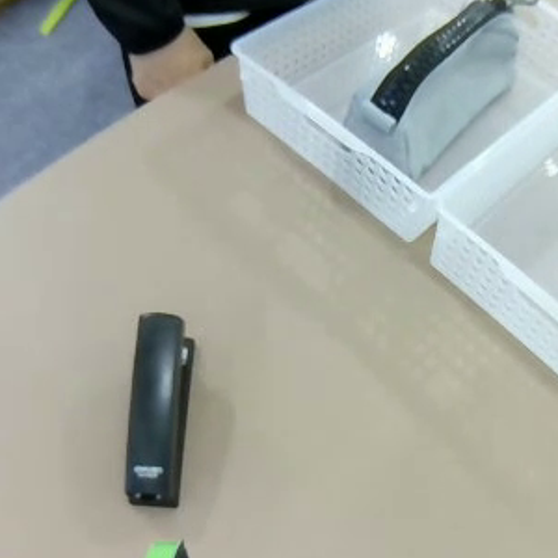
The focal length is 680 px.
Question: Ignoring the half of the frame that the black stapler is in, which half remains to look at, right or left?
Answer: Right.

Question: If a flashlight at the black stapler were aimed straight at the grey pouch, which way across the photo would its beam point, right or left?
Answer: Right.

